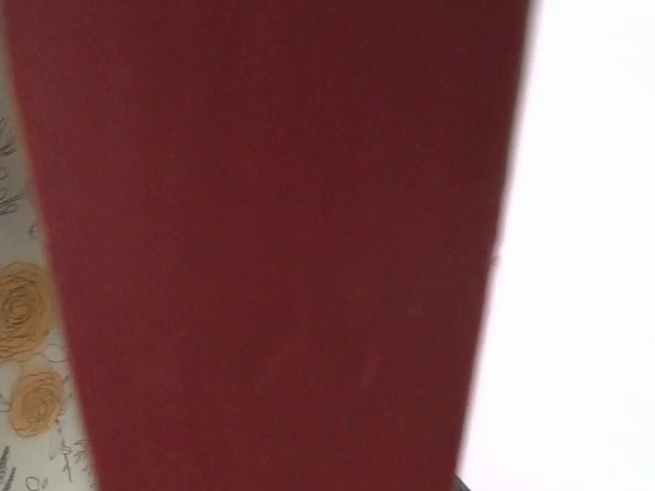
### What depth does the camera see the surface at (x=554, y=348) at? [m]
Approximately 0.527 meters

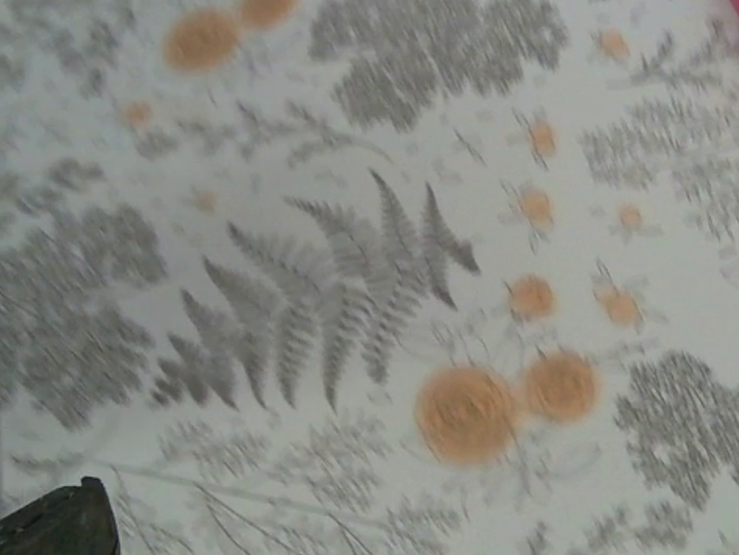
### What depth does the camera see the surface at (x=86, y=263) at? [m]
Approximately 0.331 meters

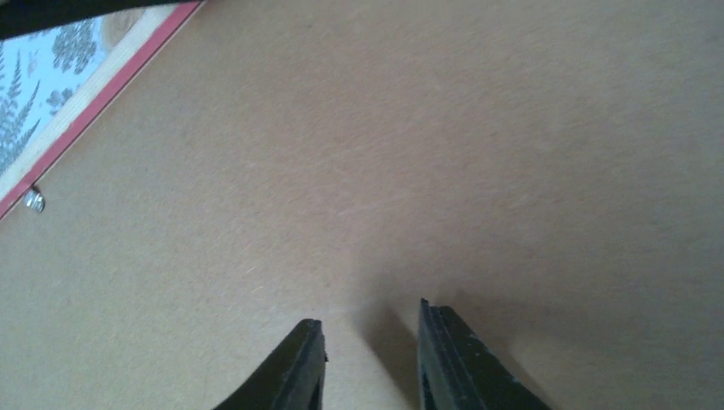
### What depth does the camera see the surface at (x=375, y=346) at? [m]
Approximately 0.108 meters

